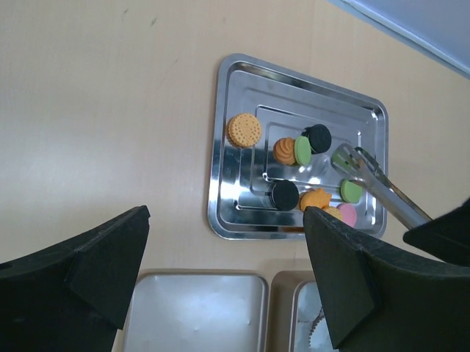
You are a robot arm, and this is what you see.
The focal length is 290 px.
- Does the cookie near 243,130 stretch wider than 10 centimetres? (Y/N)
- N
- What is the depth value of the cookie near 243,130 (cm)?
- Approximately 39.5 centimetres.
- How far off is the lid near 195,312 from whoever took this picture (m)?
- Roughly 0.362 metres.
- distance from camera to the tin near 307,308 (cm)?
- I'd estimate 41.4 centimetres.
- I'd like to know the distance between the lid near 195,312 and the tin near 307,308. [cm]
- Around 16.4 centimetres.
